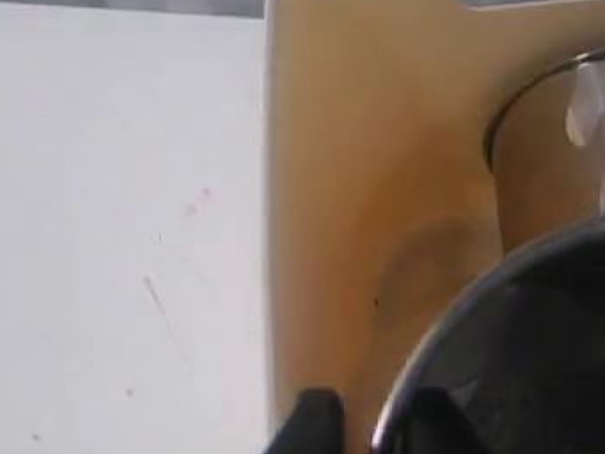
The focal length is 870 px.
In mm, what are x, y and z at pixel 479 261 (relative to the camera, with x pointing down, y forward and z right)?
(13, 320, 66)

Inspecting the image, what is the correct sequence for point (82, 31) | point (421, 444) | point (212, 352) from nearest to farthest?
point (421, 444) < point (212, 352) < point (82, 31)

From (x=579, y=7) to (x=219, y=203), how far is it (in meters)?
0.165

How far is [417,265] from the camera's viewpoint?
0.324m

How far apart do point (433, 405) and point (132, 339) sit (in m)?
0.231

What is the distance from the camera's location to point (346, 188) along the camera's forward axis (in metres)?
0.273

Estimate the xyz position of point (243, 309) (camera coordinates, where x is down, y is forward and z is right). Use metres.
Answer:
(0.031, 0.329, -0.022)

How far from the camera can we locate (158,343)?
32.3cm

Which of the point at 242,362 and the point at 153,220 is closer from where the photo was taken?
the point at 242,362

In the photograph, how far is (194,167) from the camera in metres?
0.374

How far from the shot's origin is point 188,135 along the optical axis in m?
0.384

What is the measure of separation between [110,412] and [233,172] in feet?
0.372

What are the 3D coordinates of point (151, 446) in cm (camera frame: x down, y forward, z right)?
(7.3, 29.9, -5.0)

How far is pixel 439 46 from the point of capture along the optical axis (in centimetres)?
26.7

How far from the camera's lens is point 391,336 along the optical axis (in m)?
0.305

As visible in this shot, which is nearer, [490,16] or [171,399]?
[490,16]

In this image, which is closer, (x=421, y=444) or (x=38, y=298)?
(x=421, y=444)

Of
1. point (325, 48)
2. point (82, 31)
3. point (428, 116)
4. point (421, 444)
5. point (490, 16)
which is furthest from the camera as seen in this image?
point (82, 31)

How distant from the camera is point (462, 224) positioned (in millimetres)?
331

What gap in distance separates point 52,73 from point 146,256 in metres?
0.118

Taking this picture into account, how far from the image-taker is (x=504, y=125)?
0.980ft

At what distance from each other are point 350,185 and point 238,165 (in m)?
0.108

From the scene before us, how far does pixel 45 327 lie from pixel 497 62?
0.189 m
